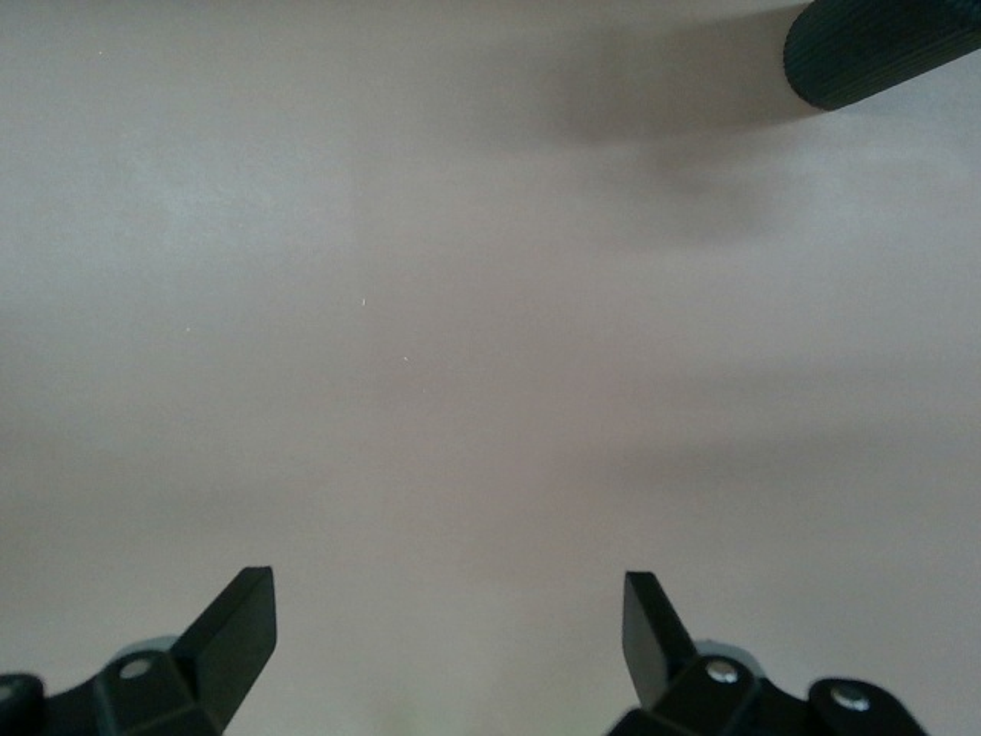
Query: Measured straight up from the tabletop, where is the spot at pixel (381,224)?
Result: Relative to the tabletop, the height of the spot at pixel (381,224) is 0.0 cm.
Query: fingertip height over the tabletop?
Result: The tool tip's height over the tabletop is 42.8 cm.
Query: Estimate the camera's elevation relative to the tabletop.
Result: The lens's height over the tabletop is 57.8 cm.
